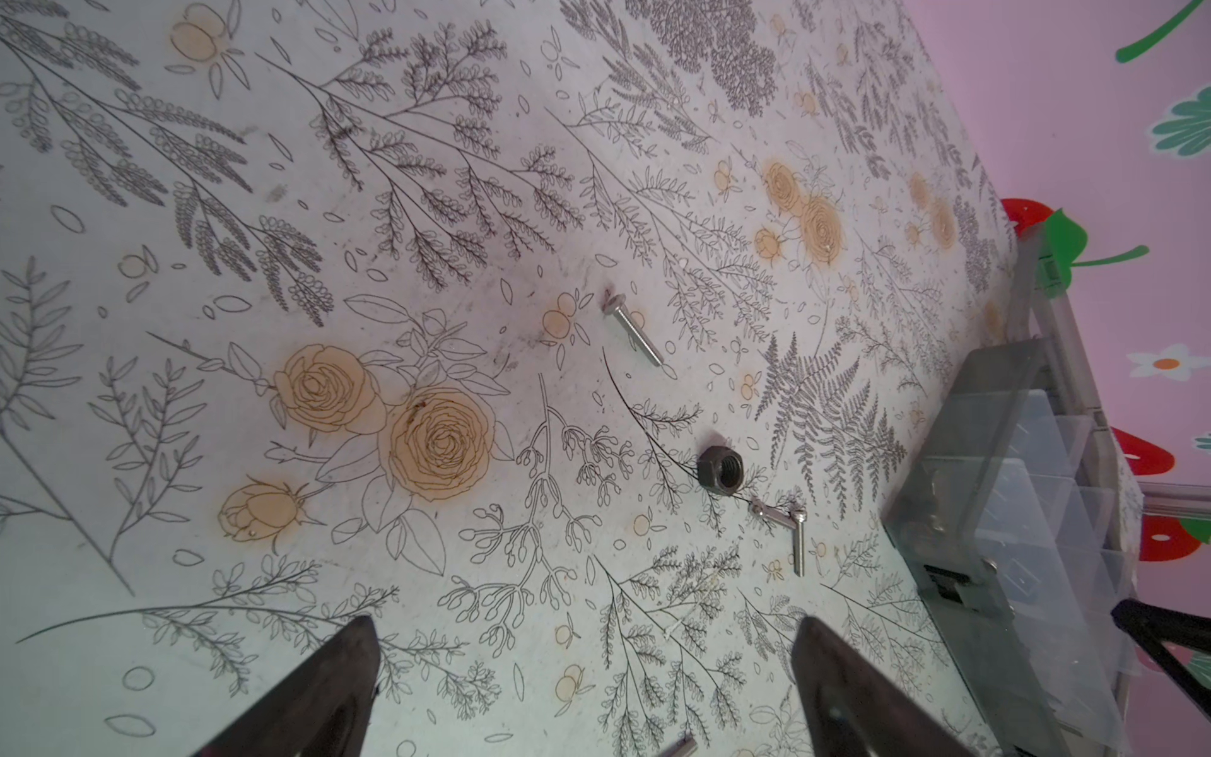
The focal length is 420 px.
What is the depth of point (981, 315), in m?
0.375
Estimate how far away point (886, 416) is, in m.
0.296
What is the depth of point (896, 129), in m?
0.326
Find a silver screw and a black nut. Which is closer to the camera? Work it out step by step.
Silver screw: at (615, 308), depth ≈ 18.8 cm
Black nut: at (721, 466), depth ≈ 21.7 cm
Comparison: 18.8 < 21.7
Answer: silver screw
